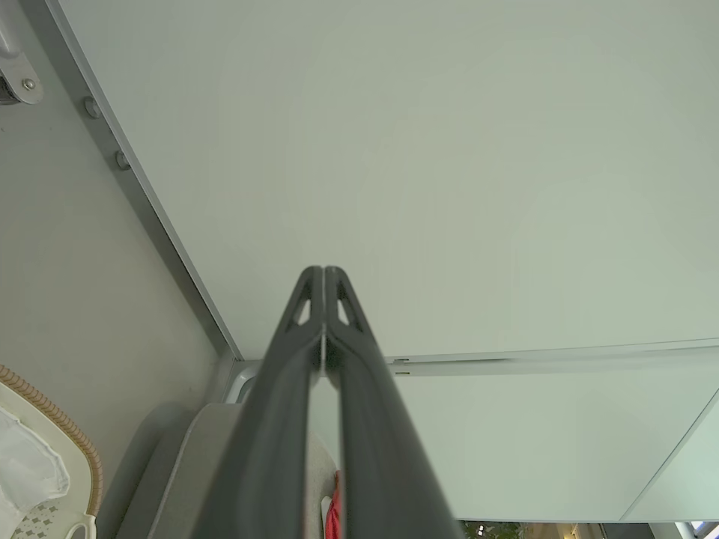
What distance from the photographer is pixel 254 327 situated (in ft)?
2.703

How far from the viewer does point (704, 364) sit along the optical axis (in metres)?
0.790

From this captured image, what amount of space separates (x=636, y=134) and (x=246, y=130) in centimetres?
55.6

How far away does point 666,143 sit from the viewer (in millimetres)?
529

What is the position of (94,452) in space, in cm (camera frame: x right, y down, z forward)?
(-29.6, 20.8, 37.2)

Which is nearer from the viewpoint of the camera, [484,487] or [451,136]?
[451,136]

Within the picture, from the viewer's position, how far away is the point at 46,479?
0.362 metres

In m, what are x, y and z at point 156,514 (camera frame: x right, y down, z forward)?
(-0.324, 0.397, 0.544)

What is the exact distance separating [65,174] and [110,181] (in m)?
0.096

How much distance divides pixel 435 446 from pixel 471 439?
0.322 ft

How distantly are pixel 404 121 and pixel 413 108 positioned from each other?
0.074ft

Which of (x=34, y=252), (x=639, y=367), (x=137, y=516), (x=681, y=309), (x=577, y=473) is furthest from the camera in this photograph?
(x=577, y=473)

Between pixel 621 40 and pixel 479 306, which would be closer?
pixel 621 40

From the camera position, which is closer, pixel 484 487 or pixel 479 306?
pixel 479 306

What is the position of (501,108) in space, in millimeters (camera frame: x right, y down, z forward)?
(196, -223, 519)

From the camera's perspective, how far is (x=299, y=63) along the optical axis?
0.489m

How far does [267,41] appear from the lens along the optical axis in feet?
1.546

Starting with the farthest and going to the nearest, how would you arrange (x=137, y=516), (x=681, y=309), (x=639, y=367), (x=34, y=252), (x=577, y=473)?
(x=577, y=473) > (x=639, y=367) > (x=681, y=309) > (x=137, y=516) > (x=34, y=252)

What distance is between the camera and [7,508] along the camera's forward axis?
34.5cm

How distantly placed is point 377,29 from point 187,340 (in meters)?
0.724

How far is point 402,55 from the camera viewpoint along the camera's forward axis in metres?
0.483

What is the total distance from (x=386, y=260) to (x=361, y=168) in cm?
19.2

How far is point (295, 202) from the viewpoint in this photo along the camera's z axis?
625 millimetres
